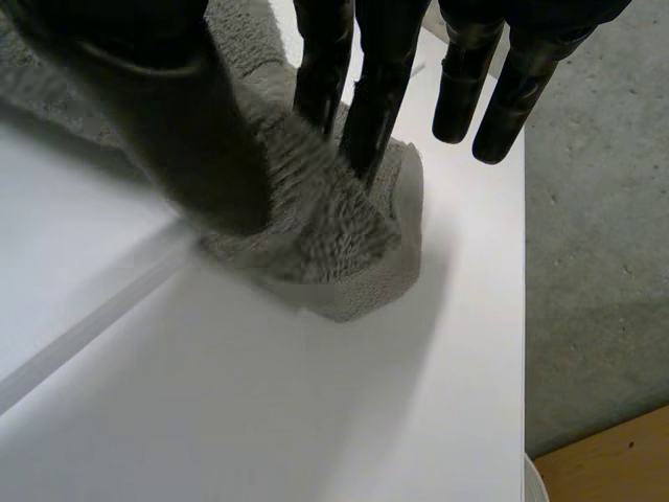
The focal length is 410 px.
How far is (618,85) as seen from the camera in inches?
21.25

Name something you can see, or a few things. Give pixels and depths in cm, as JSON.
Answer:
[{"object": "grey floor", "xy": [597, 260], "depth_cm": 67.1}]

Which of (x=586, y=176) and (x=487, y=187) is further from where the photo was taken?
(x=586, y=176)

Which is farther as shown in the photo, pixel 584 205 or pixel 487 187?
pixel 584 205

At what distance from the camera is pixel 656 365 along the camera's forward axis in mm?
727

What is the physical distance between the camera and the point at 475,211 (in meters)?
0.269

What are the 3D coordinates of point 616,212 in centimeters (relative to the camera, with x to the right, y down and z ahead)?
(43.4, -5.3, 62.1)

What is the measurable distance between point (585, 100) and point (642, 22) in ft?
0.330

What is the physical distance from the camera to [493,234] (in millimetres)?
262

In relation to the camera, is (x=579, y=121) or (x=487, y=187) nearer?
(x=487, y=187)

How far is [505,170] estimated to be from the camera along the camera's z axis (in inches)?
13.34

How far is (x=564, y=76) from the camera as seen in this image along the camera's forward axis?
0.557 metres

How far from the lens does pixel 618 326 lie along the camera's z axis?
0.717 m

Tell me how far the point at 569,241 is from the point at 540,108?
0.227m

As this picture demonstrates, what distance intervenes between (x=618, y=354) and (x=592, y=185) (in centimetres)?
34.4

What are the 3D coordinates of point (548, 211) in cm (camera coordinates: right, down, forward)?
(35.1, -5.8, 66.1)

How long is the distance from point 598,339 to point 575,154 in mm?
364

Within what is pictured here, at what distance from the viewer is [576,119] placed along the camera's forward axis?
1.897 feet
